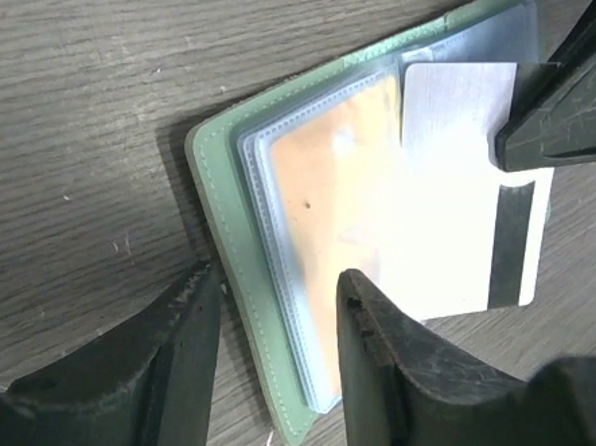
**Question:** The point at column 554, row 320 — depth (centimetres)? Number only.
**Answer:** 29.8

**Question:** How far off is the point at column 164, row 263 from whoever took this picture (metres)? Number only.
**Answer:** 0.145

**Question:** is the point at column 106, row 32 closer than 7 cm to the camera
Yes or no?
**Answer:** No.

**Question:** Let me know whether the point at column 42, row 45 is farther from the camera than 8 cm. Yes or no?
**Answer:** Yes.

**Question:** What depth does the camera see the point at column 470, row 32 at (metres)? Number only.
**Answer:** 0.194

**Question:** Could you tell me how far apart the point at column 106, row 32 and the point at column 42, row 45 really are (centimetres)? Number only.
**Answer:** 1.4

